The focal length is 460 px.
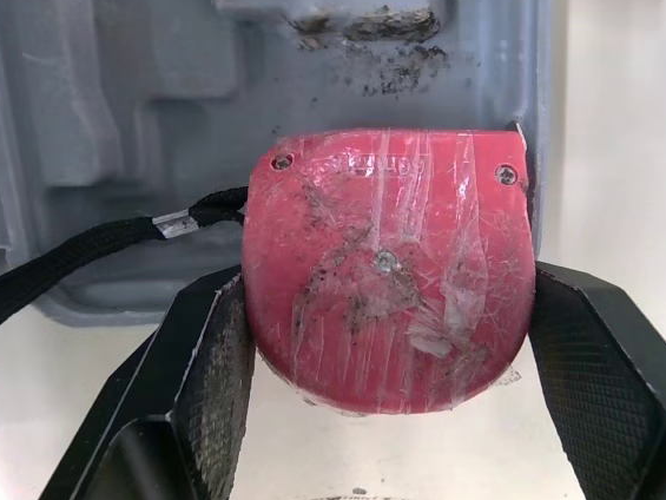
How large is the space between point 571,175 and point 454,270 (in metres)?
0.060

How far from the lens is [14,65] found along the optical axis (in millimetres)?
90

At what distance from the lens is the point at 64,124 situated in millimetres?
95

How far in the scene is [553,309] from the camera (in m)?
0.084

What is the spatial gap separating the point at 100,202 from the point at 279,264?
50mm

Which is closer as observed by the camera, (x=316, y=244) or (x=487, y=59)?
(x=316, y=244)

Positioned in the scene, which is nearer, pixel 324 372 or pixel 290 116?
pixel 324 372

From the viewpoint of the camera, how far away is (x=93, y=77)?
97mm

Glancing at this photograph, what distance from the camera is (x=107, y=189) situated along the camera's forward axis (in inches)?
4.17

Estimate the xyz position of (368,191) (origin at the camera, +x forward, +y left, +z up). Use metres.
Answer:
(0.087, -0.007, 0.011)

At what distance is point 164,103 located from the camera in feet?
0.350

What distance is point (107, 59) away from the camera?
0.099 meters

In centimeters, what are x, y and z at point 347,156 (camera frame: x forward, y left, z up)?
(8.9, -0.3, 1.8)

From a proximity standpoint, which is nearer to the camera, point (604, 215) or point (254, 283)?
point (254, 283)

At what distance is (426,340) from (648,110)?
0.309 ft

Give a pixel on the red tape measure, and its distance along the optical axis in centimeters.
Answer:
(384, 331), 8.3 centimeters

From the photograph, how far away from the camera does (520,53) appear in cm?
10.4

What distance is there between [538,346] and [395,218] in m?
0.039
